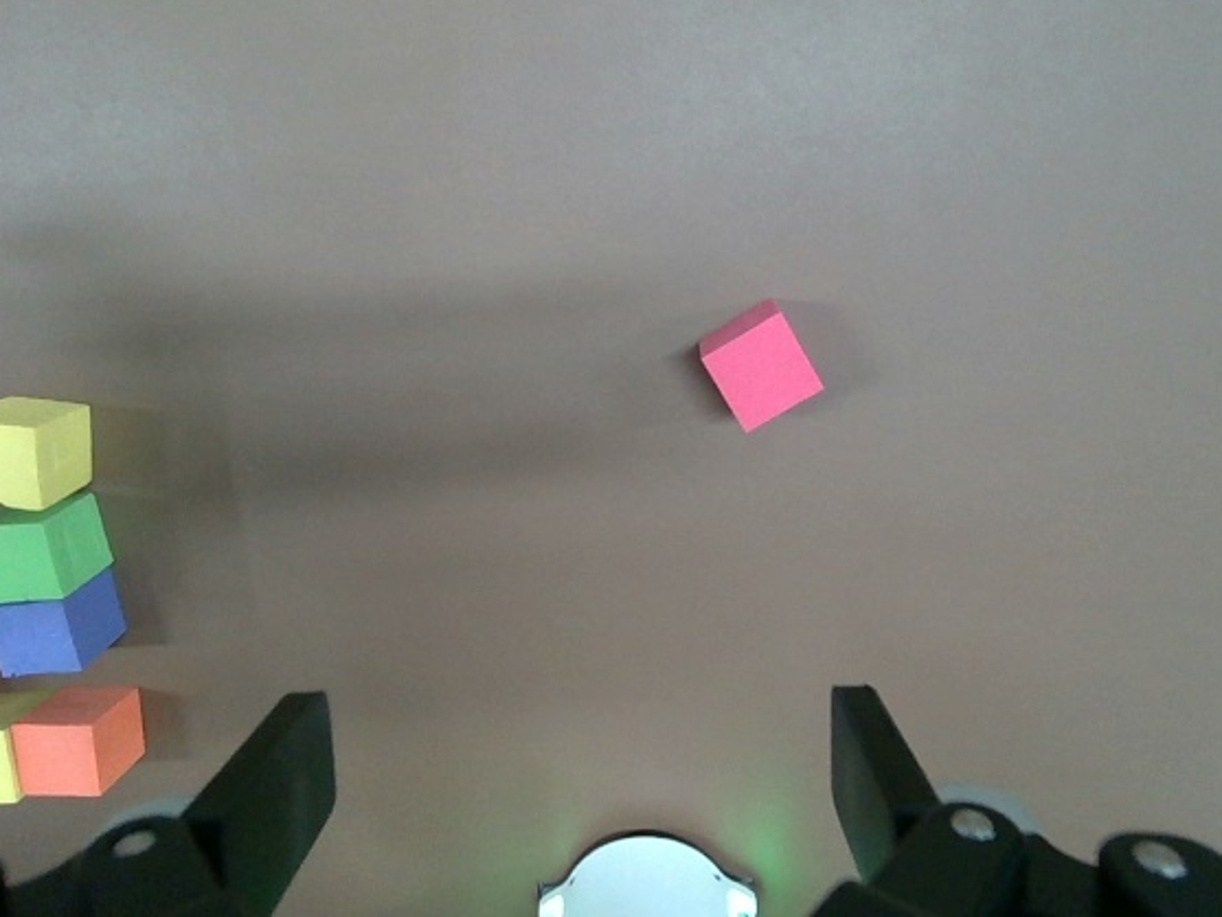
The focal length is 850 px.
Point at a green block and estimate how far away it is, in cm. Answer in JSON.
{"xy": [31, 556], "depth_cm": 59.4}
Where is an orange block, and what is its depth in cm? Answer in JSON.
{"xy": [80, 740], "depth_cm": 63.7}
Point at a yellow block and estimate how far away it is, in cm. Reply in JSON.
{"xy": [23, 450], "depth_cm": 56.8}
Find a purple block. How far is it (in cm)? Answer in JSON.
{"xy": [55, 632], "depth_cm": 61.2}
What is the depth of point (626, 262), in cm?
59.4
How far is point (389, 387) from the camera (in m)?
0.623
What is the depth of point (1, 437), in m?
0.565
